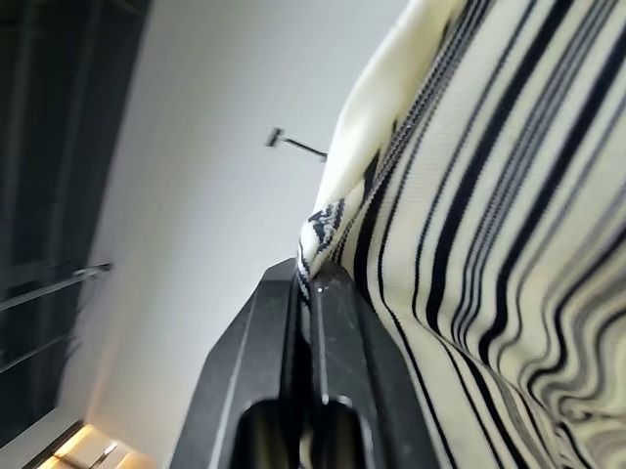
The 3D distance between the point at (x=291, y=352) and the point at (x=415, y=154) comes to 2.5 inches.
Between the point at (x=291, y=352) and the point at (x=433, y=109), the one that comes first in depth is the point at (x=291, y=352).
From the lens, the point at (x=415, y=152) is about 3.4 inches away.
